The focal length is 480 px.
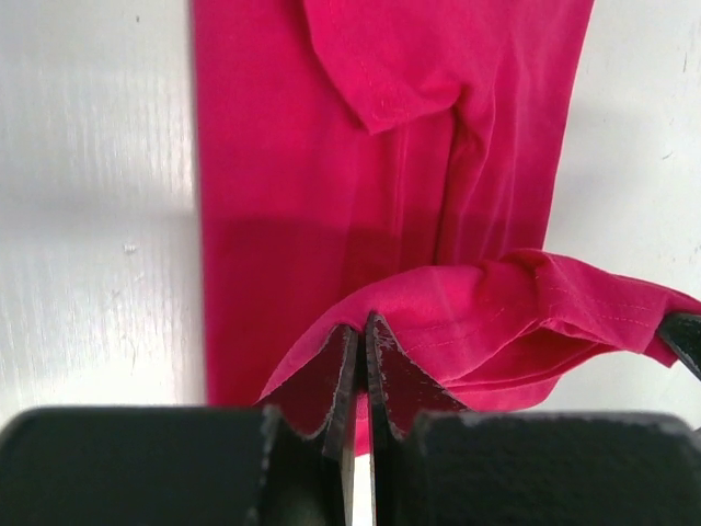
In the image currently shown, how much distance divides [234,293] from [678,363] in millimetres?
512

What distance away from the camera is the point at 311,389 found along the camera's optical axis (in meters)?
0.087

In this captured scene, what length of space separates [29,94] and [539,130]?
0.249 meters

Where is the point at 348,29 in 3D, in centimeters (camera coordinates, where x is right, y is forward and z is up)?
(-0.1, 19.7, 9.6)

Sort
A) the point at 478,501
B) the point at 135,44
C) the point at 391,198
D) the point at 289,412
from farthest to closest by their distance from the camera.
the point at 391,198
the point at 135,44
the point at 289,412
the point at 478,501

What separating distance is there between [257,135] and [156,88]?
0.136ft

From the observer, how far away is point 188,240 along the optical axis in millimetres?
205

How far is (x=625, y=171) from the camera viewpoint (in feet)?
1.155

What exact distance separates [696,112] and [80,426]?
47.7 cm

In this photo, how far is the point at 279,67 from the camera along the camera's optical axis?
0.196m

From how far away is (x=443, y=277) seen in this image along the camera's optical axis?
0.200 meters

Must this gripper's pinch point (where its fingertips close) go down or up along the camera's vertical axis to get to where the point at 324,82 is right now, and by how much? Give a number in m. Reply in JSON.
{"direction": "up", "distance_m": 0.097}

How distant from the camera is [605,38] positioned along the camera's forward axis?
301 millimetres

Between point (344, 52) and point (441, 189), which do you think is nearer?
point (344, 52)

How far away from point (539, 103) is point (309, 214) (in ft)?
0.509

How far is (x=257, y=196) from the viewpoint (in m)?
0.208

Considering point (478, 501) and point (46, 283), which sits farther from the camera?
point (46, 283)

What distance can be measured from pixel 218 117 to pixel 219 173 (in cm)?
2.2

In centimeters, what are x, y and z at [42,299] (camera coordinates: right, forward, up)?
(-11.7, 18.3, -1.4)

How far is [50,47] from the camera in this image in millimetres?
165

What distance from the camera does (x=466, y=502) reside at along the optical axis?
0.029m

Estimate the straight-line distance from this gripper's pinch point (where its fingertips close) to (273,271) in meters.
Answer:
0.082

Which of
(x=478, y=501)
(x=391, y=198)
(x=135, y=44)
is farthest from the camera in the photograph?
(x=391, y=198)

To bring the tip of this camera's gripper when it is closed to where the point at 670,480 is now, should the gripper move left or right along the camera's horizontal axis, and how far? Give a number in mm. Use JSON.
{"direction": "right", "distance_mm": 19}

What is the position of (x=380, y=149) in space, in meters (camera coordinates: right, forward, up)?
(0.013, 0.224, 0.053)

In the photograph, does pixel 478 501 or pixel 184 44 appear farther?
pixel 184 44

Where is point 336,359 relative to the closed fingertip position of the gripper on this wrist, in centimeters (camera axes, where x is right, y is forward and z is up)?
(-0.6, -4.6, -0.1)
